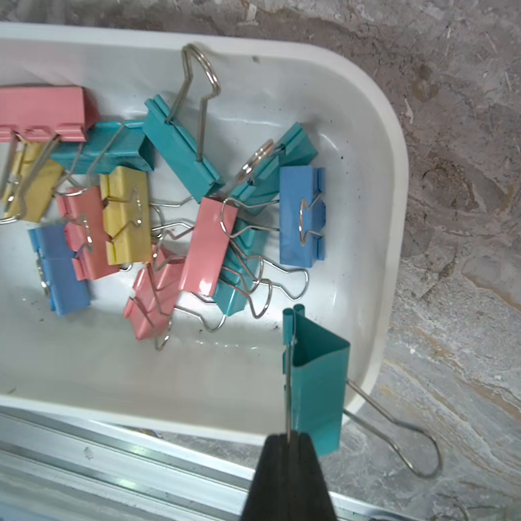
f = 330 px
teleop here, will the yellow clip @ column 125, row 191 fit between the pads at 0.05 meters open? yes
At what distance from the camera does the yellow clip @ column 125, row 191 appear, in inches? 7.4 inches
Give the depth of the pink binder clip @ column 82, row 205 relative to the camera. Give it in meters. 0.193 meters
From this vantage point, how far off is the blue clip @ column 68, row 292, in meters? 0.210 meters
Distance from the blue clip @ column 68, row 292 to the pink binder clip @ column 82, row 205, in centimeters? 5.4 centimeters
